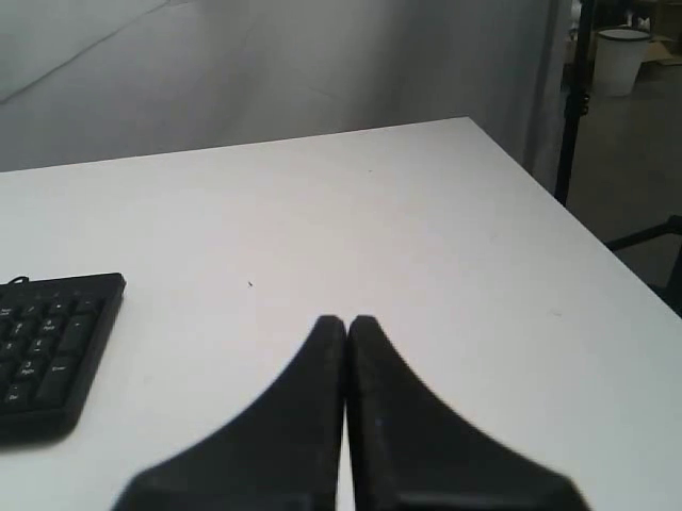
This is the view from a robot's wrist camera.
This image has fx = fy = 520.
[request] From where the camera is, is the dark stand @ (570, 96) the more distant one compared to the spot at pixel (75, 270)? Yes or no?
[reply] yes
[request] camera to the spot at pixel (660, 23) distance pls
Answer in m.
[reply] about 3.13 meters
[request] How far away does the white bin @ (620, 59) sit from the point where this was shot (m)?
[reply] about 2.59 meters
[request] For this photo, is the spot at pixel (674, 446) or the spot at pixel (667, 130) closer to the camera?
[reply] the spot at pixel (674, 446)
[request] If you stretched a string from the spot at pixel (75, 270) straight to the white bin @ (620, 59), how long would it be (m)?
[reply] about 2.82 meters
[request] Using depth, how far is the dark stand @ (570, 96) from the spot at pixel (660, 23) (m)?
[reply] about 2.88 meters
